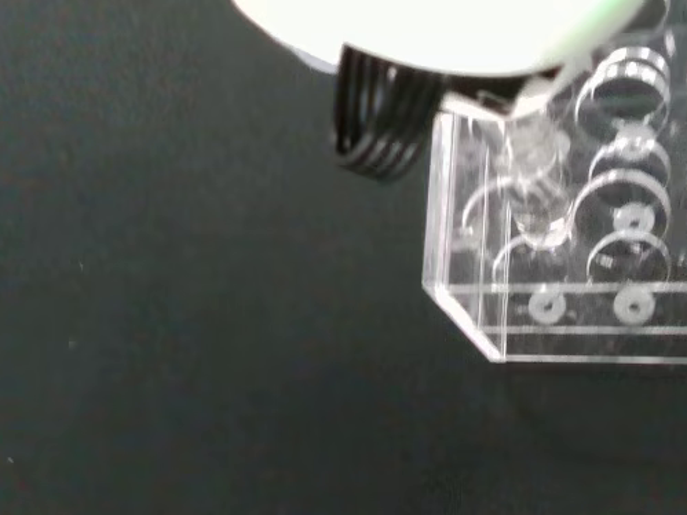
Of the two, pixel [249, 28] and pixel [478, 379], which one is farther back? pixel [249, 28]
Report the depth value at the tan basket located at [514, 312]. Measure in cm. not in frame
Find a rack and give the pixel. [625, 248]
